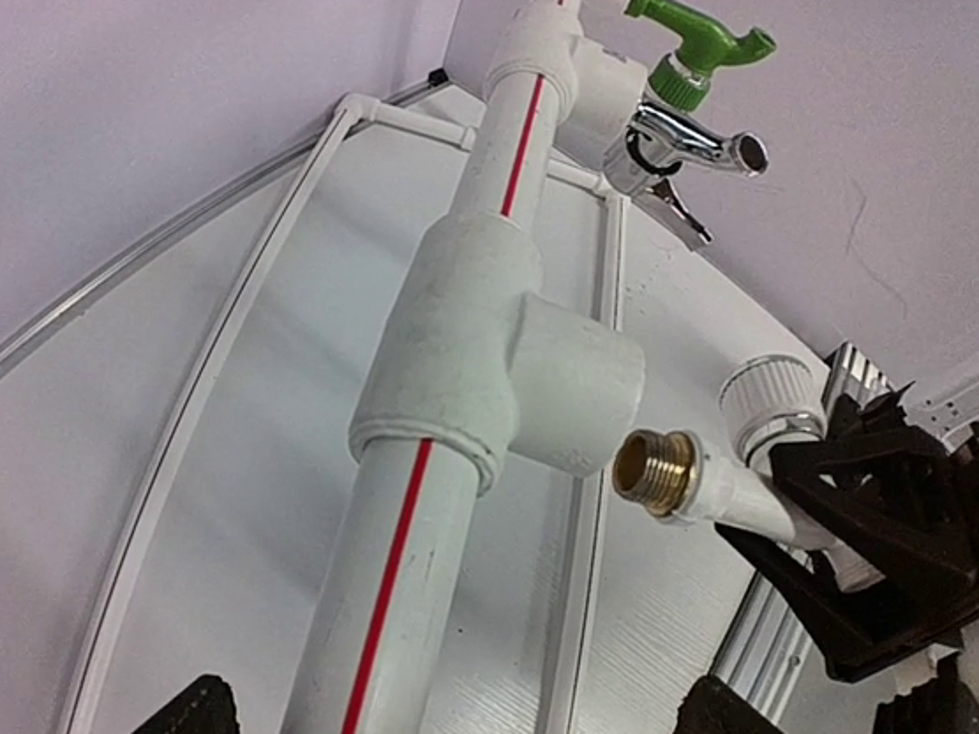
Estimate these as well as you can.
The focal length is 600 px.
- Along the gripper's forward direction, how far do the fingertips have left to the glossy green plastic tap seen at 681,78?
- 13 in
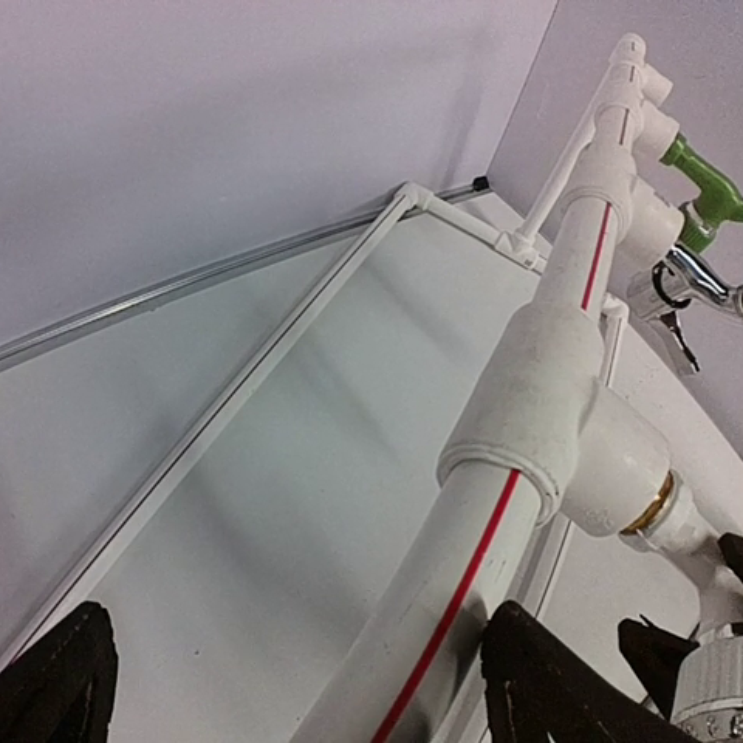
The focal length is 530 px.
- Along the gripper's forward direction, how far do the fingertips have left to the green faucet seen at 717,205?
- 10 in
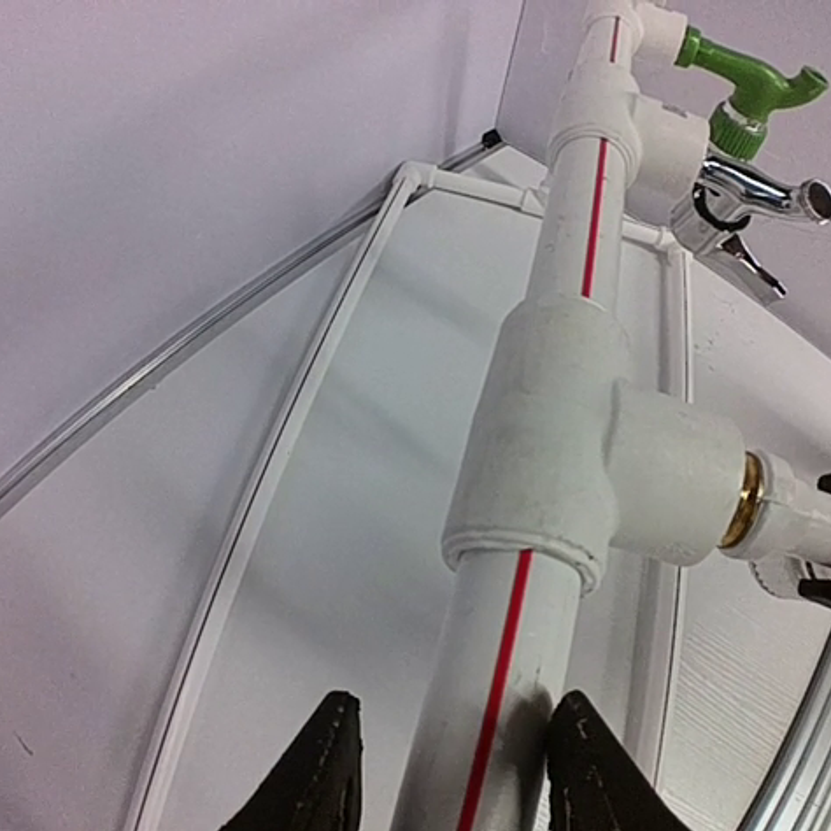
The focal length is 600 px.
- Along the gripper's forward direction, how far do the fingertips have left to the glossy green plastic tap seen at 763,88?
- 12 in
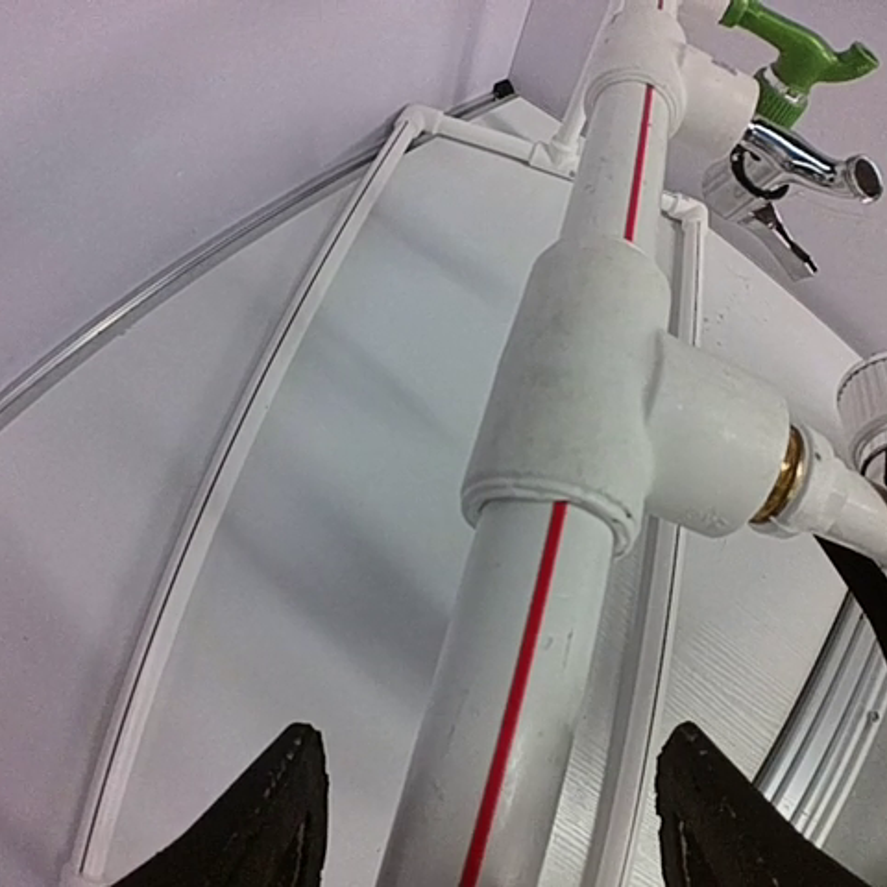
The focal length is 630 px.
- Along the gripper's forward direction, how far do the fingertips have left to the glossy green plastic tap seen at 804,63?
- 12 in
